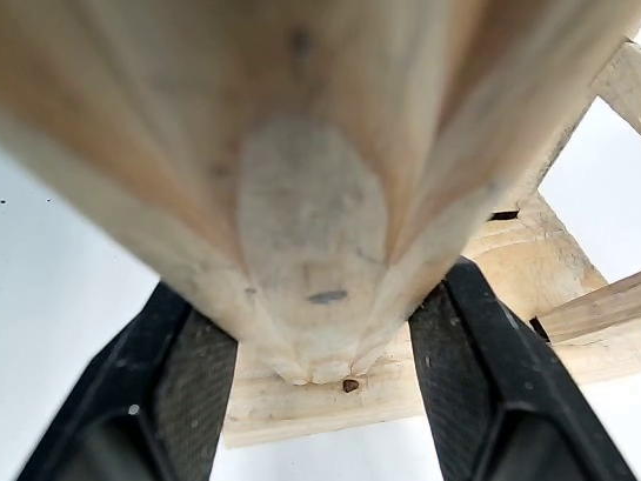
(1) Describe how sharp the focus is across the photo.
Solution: The top of the photo, closest to the camera, is badly blurred, while parts farther away look sharper.
(2) How far is the spot seen at (286,119) located from pixel (180,38)? Measure in mm. Use a full sentence.
Solution: Between the spot seen at (286,119) and pixel (180,38), the distance is 14 mm.
(3) Give me the range from the camera to the spot seen at (286,119). Measure in mm. Use a full sentence.
Solution: The camera sees the spot seen at (286,119) at a depth of 44 mm.
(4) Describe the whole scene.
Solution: A pale wooden piece fills the upper middle of the view and tapers down between two black gripper fingers. Below it and to the right are flat wooden pieces that look like parts of a frame with dark slots. The surface behind everything is plain and white.
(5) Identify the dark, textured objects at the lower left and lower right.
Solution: They are the two black fingers of the gripper, with textured pads on their inner sides.
